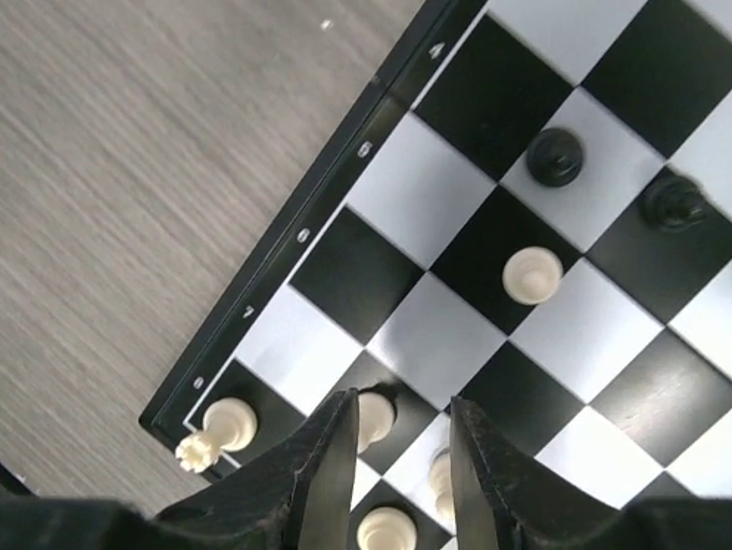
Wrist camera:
Find the board @ (x=656, y=379) in the image. Is the white pawn @ (x=230, y=423) to the right or left of it?
A: right
B: left
B
The white pawn @ (x=230, y=423) stays where it is. Does the small black pawn @ (x=554, y=151) need to be moved left or right to reach it?
A: left
B: right
A
Direction in the image for moving the white pawn @ (x=230, y=423) to the small black pawn @ (x=554, y=151)? Pick up or down.
A: up
B: down
A
Which way, up or down in the image, would the board @ (x=656, y=379) have to slide to end up at the small black pawn @ (x=554, y=151)?
A: down
B: up
B
